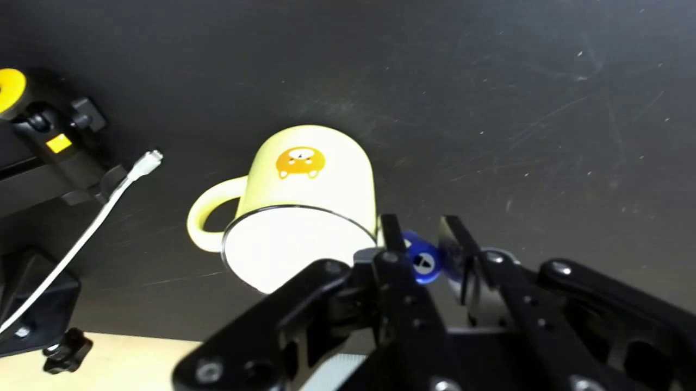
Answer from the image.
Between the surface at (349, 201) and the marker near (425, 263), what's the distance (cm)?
7.0
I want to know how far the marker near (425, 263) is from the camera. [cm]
16.1
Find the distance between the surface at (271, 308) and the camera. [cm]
10.1
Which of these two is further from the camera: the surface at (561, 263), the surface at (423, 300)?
surface at (561, 263)
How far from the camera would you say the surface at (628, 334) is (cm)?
10.1
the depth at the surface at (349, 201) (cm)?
21.9
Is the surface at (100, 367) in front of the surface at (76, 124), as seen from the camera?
no
